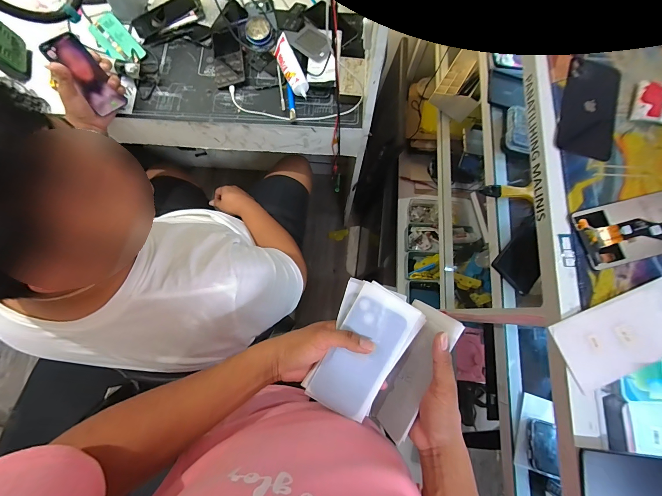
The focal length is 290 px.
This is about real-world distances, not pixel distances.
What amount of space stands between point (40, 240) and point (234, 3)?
80.4cm

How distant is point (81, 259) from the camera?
32.0 centimetres

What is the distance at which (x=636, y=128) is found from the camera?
35.9 centimetres

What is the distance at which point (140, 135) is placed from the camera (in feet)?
2.579

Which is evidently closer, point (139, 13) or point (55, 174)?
point (55, 174)

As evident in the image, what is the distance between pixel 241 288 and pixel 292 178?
21.27 inches

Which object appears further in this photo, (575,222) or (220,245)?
(220,245)

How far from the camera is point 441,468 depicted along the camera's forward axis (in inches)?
13.22

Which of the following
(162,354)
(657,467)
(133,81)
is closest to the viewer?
(657,467)

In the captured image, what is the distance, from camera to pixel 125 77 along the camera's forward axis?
694 millimetres

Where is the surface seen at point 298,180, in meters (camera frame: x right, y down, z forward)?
(-0.102, -0.212, 0.925)

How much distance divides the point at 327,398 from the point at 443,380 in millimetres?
145

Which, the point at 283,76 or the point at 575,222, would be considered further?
the point at 283,76

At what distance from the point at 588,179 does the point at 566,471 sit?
0.320 meters

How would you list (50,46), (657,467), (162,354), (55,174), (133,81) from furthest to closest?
(133,81), (50,46), (162,354), (657,467), (55,174)

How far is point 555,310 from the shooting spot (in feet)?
1.096

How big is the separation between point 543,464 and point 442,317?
29.8 centimetres

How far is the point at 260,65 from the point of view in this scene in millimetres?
707

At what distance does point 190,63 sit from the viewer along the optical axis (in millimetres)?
712

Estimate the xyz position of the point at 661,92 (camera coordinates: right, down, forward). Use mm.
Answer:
(394, -186, 352)

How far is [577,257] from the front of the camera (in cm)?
33.0

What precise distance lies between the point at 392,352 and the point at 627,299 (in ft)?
0.832

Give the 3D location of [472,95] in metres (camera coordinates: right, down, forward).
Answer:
(0.365, -0.395, 0.762)
